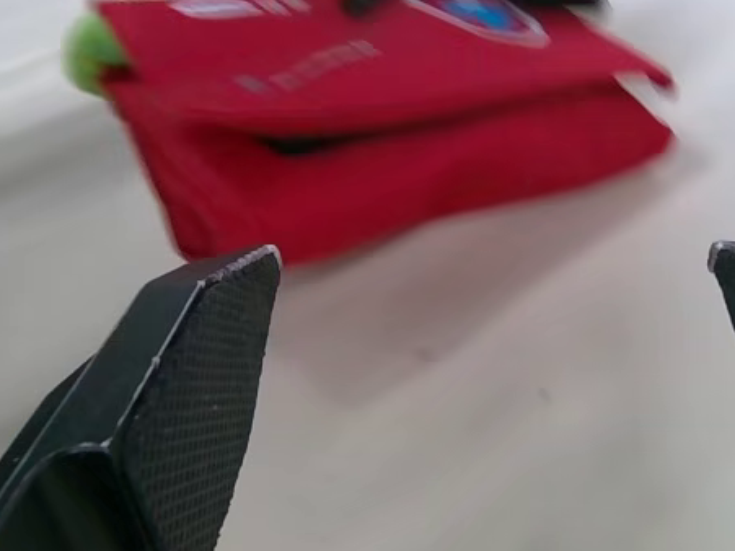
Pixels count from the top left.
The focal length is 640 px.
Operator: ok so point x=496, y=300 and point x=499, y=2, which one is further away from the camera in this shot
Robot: point x=499, y=2
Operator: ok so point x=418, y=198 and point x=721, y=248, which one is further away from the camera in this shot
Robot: point x=418, y=198
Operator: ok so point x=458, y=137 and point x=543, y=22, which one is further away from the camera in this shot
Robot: point x=543, y=22
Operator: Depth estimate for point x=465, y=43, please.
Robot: 21.9cm
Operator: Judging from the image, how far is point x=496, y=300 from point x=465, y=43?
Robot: 9.2cm
